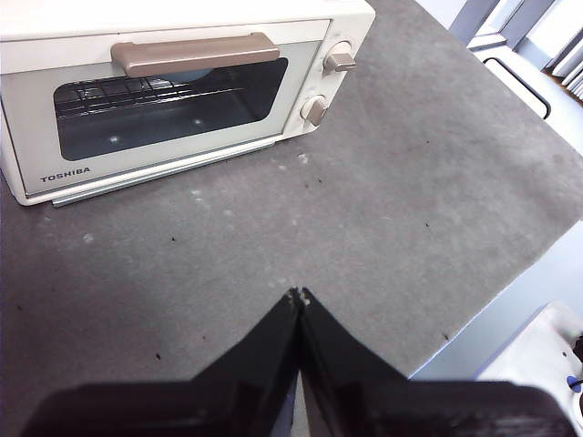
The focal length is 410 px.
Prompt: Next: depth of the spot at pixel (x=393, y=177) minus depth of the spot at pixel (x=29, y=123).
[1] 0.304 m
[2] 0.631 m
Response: [1] 0.304 m

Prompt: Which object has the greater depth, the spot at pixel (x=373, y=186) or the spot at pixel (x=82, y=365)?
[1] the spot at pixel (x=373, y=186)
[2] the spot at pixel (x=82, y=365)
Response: [1] the spot at pixel (x=373, y=186)

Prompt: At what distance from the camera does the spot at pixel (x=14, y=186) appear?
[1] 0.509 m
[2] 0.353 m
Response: [2] 0.353 m

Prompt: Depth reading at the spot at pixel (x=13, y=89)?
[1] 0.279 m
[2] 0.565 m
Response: [1] 0.279 m

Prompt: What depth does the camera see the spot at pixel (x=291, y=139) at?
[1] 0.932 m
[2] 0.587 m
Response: [2] 0.587 m

